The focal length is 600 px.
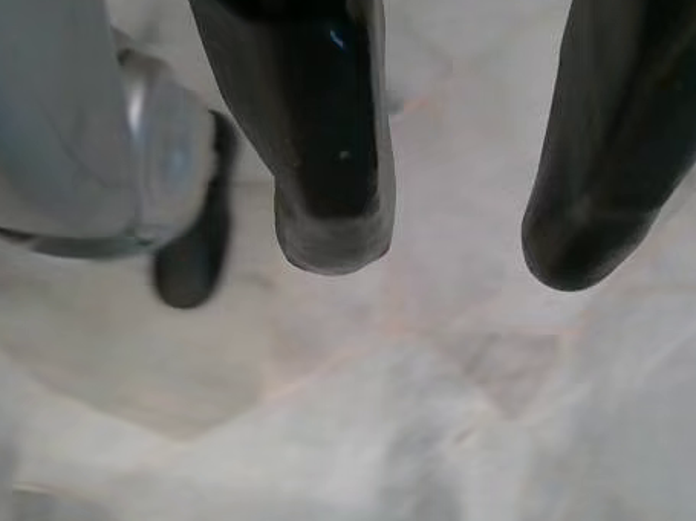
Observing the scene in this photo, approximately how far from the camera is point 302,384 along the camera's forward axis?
594mm

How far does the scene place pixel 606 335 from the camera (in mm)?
603

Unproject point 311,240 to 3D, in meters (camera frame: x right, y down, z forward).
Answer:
(-0.005, -0.003, 0.087)

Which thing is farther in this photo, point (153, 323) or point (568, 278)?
point (153, 323)

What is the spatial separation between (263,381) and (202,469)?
0.10 meters

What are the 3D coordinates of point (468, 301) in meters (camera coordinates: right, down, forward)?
(0.123, 0.042, 0.603)

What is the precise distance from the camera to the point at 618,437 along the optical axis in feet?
1.95

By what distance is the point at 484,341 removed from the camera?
1.970ft

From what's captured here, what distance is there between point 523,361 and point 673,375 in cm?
16.6

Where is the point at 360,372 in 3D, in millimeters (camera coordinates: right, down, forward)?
(13, 111, 596)

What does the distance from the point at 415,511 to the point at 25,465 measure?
1.210ft

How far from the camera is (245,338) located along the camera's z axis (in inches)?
23.47

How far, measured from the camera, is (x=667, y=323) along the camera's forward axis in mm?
608

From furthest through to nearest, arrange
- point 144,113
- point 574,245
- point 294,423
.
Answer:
point 294,423
point 144,113
point 574,245

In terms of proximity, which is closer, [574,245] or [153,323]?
[574,245]

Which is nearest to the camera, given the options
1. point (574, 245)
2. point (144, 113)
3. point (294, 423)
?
point (574, 245)

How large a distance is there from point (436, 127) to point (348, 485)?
0.37 meters

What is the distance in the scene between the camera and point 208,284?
581 mm

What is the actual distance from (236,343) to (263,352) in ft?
0.09

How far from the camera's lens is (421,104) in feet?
2.01

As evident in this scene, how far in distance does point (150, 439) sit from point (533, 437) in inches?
14.69

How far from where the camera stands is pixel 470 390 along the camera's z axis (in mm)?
597
